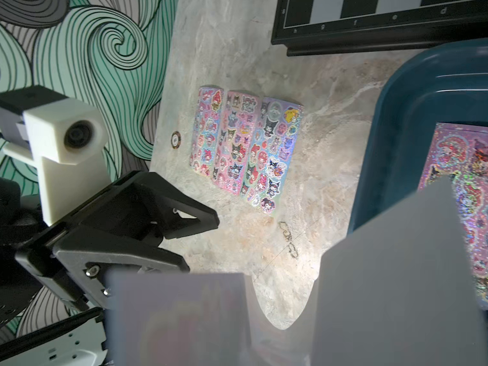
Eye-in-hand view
Query: Check the length of the purple sticker sheet @ (275,135). In centimetres, please.
Result: approximately 16.5 cm
